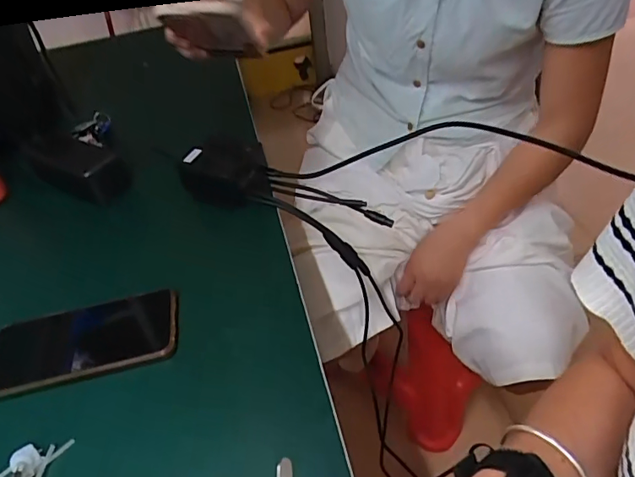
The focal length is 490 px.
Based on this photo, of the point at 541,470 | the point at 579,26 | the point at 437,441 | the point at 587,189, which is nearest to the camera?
the point at 541,470

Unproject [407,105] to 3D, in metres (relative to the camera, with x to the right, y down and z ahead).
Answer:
(0.135, -0.200, 0.731)

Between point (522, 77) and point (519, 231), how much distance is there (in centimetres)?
24.1

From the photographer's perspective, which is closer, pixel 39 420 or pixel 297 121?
pixel 39 420

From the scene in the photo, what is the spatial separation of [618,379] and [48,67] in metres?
0.806

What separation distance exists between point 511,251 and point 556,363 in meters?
0.155

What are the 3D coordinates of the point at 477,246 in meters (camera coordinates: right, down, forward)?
(0.231, 0.012, 0.702)

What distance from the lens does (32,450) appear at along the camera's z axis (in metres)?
0.354

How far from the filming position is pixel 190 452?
1.165ft

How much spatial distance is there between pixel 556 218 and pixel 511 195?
0.076 m

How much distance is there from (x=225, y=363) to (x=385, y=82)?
1.482 feet

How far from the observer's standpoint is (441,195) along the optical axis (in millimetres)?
718

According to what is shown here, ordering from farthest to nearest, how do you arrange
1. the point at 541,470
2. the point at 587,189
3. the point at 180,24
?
the point at 587,189, the point at 180,24, the point at 541,470

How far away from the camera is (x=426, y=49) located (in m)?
0.674

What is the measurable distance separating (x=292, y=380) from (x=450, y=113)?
499 mm

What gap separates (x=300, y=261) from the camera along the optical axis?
0.694 metres

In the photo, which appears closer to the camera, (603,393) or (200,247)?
(603,393)

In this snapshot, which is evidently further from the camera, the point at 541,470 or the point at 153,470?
the point at 153,470

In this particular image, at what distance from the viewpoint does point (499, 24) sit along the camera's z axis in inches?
22.93

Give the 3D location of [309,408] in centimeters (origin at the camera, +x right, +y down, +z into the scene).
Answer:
(-0.6, 13.0, 37.2)

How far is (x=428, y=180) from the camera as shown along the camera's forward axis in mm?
742

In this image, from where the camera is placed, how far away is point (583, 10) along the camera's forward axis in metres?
0.562

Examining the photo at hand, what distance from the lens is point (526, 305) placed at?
0.650 meters
